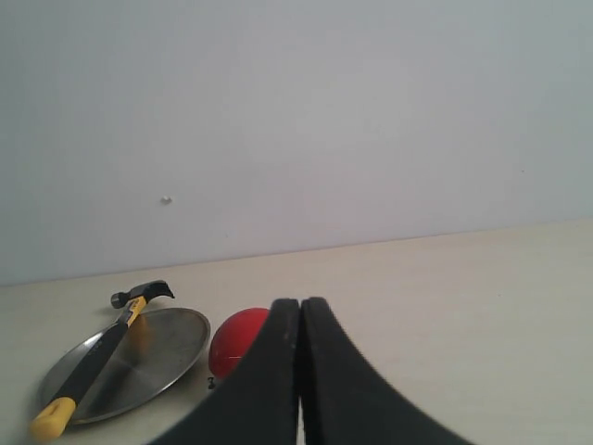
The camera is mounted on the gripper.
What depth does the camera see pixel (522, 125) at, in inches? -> Pixel (522, 125) sits about 25.0 in away.
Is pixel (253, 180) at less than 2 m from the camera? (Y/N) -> Y
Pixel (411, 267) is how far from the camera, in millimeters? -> Its depth is about 633 mm.
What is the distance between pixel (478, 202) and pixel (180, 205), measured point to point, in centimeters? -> Estimated: 48.4 cm.
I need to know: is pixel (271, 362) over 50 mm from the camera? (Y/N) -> Y
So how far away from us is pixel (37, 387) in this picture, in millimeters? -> It's roughly 560 mm from the lens.
